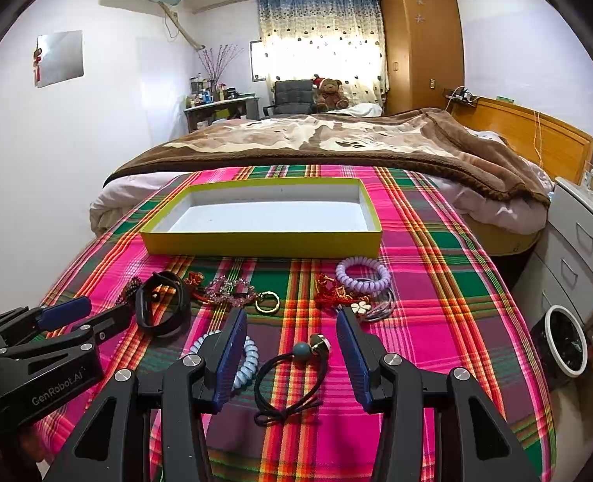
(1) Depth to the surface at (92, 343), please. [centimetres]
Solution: 8.3 centimetres
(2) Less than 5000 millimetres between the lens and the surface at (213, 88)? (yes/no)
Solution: Yes
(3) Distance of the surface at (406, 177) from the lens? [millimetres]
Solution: 428 millimetres
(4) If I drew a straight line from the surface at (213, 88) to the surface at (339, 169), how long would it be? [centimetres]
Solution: 265.2 centimetres
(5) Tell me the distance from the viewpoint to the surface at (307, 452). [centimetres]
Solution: 9.8 centimetres
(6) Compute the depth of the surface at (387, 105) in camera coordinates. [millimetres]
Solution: 2227 millimetres
